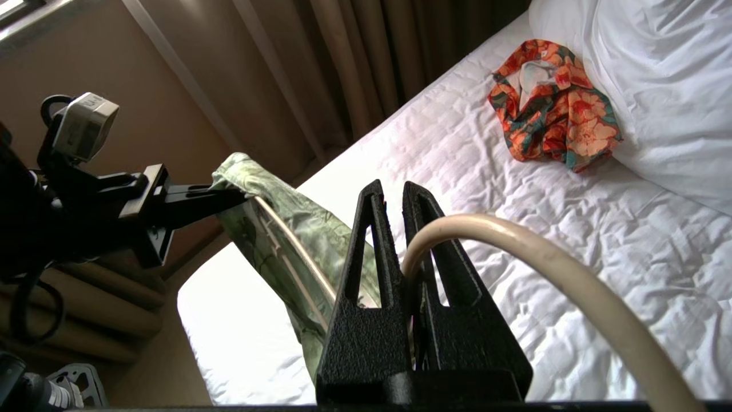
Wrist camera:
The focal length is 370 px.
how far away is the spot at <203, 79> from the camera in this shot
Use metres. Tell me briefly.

In camera coordinates, the spot at <203, 79> has a depth of 1.509 metres.

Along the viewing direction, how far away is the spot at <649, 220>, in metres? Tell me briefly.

In camera coordinates, the spot at <649, 220> has a depth of 0.771 metres.

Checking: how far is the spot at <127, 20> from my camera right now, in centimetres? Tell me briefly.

The spot at <127, 20> appears at a camera distance of 125.8 centimetres.

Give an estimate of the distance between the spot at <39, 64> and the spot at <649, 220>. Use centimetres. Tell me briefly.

The straight-line distance between the spot at <39, 64> and the spot at <649, 220> is 177.5 centimetres.

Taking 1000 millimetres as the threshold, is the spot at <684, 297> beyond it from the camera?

no

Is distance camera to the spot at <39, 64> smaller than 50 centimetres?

no

